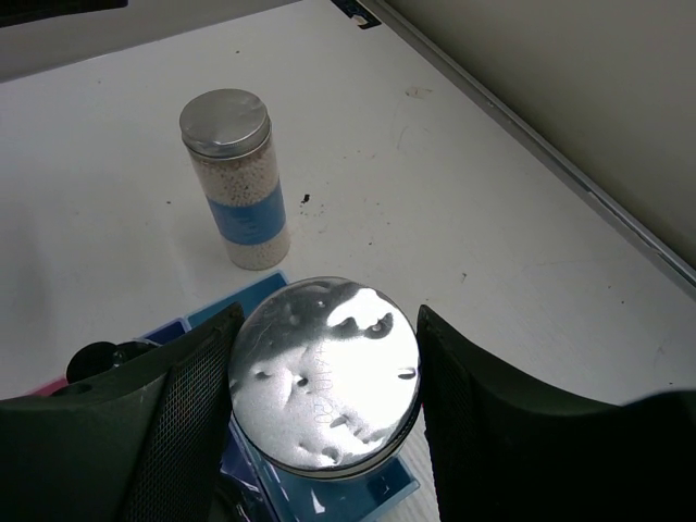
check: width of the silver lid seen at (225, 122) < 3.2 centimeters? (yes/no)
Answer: No
